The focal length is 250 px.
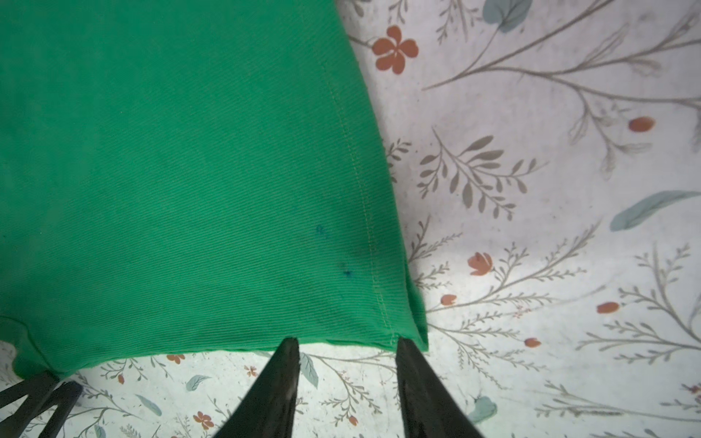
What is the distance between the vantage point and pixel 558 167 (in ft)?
0.353

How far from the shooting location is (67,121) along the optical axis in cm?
14.5

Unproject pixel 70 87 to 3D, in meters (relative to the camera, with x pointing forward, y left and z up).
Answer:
(0.138, 0.158, 0.067)

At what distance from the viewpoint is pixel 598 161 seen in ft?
0.341

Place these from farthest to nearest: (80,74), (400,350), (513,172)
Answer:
(80,74) → (513,172) → (400,350)

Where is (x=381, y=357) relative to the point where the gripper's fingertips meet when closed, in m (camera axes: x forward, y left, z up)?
(0.059, -0.022, -0.034)

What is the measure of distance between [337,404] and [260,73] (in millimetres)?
198

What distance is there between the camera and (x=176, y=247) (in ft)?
0.495

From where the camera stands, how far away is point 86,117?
14.1cm

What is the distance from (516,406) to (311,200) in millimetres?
160

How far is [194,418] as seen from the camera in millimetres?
211

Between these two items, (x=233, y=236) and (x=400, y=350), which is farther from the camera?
(x=233, y=236)

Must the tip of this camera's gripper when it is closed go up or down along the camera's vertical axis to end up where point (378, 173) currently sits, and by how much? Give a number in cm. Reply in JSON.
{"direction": "up", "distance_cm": 6.9}

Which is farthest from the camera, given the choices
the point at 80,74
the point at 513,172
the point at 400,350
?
the point at 80,74

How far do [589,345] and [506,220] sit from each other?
0.245ft

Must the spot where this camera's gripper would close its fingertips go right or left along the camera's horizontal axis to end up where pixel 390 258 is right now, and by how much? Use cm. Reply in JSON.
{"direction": "right", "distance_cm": 2.3}

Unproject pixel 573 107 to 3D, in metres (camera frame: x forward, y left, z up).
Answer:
(0.101, -0.093, 0.041)

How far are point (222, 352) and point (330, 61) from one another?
195mm

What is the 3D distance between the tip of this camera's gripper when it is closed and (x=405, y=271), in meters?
0.054

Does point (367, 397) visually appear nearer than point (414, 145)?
No

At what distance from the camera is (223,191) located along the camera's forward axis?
13.4 centimetres

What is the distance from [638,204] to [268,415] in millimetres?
159

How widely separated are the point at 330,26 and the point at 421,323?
148 millimetres

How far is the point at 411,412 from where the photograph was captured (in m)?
0.079

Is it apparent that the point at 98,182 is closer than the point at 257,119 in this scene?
No

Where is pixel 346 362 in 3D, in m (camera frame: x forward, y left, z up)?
(0.160, 0.001, -0.091)

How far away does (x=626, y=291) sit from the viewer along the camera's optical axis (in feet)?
0.372
